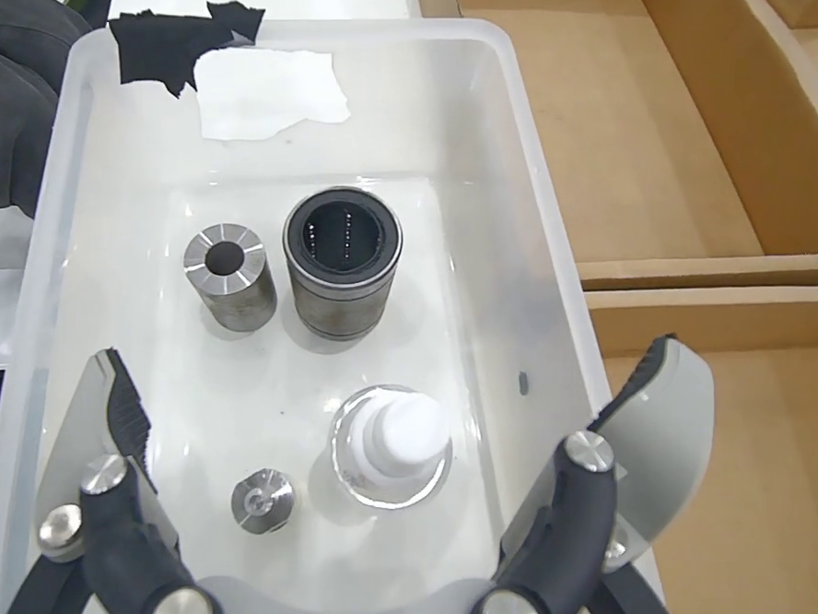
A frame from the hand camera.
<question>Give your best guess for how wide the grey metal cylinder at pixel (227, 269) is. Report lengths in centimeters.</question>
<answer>3 centimeters</answer>
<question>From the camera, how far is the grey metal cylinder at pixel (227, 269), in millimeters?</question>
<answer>216 millimeters</answer>
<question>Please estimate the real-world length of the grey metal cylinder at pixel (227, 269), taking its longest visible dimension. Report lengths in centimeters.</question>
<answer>6 centimeters</answer>
